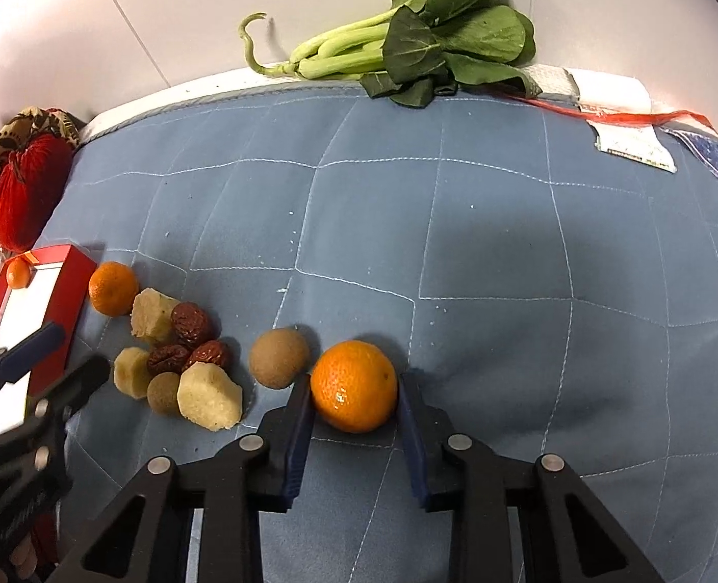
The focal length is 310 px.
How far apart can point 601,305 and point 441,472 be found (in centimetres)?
10.3

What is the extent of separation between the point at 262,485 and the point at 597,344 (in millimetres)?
134

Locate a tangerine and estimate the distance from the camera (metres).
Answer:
(355,401), 0.101 metres

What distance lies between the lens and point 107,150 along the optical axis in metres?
0.25

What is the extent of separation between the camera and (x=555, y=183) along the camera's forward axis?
0.440ft

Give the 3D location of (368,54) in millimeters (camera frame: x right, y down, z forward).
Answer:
(7, -166, 173)

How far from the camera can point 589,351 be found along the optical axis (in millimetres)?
103

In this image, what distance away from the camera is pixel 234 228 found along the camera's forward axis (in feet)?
0.54

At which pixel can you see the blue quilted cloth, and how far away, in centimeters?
(523, 248), 12.5 centimeters

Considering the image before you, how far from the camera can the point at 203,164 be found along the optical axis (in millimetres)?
191

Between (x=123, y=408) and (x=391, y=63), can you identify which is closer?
(x=123, y=408)

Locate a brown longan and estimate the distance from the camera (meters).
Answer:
(279, 358), 0.118 meters

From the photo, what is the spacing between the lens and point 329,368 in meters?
0.11

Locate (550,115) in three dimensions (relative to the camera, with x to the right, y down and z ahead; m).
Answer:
(0.125, -0.116, 0.153)

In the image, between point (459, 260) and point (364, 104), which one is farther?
point (364, 104)

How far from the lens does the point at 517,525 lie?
0.09 metres

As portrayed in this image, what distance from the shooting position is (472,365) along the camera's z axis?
0.11 m

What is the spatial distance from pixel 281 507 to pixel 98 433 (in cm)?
16.1

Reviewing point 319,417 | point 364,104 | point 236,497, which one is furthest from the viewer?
point 364,104

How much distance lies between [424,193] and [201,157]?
0.16 meters
